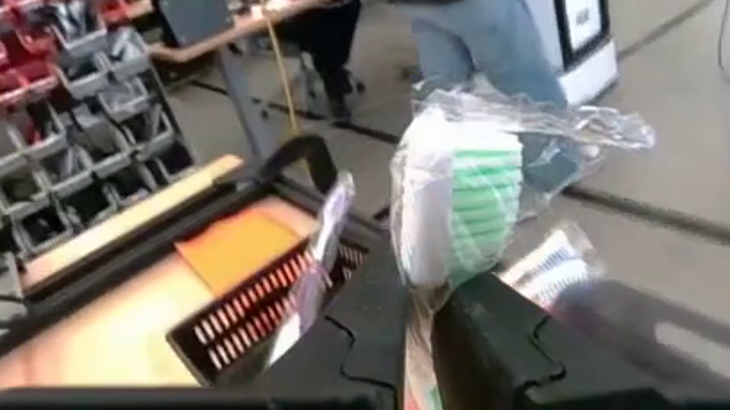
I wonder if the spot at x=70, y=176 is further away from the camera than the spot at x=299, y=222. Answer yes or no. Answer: yes
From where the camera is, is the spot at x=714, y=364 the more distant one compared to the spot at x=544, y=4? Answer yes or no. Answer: no
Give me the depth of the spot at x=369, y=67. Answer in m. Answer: 3.54
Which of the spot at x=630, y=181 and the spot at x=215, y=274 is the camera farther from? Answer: spot at x=630, y=181
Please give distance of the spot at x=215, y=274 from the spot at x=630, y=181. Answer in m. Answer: 1.72
